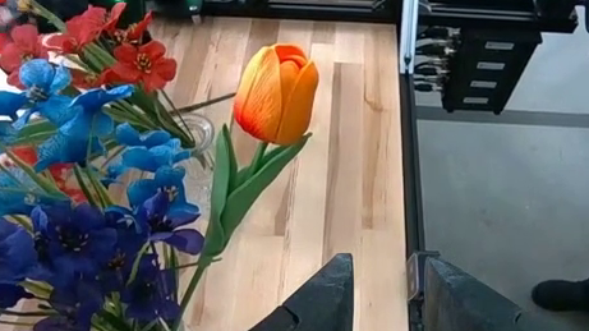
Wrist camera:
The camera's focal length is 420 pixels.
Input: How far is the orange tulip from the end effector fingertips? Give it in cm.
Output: 10.2
